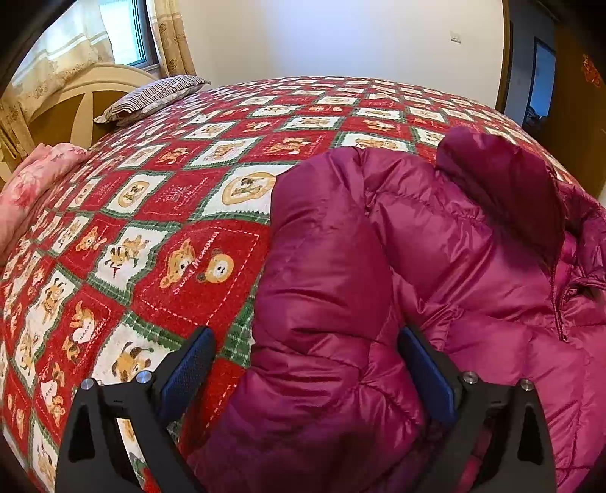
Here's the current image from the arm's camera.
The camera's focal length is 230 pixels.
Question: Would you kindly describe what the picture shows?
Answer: A gripper with two dark jaws is at a magenta puffer jacket in front of a bed with a red patchwork-style cover featuring cartoon animals, with a striped pillow, curtains and a white wall behind.

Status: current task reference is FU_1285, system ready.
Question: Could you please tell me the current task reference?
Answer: The current task reference is FU_1285.

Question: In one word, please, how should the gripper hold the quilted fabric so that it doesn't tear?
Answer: Gently

Question: What is the range offset of the red patterned bedspread at (197, 212) behind the spot at pixel (138, 363), in cm? Reply in plain English.
Answer: Something like 8.5cm.

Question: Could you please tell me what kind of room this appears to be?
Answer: It appears to be a bedroom, with a large bed filling much of the view.

Question: need distance the red patterned bedspread at (197, 212) to the spot at pixel (344, 168)
(in cm) Reply in plain English.
Answer: They're about 13.4cm apart.

Question: Between the striped pillow at (151, 96) and the spot at pixel (468, 138), how far is it, in cm? Reply in plain English.
Answer: Approximately 126.5cm.

Question: Depth estimate for the striped pillow at (151, 96), please. (in cm) Reply in plain English.
Answer: That's 72.7cm.

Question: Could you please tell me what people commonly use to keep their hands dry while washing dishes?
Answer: Rubber gloves

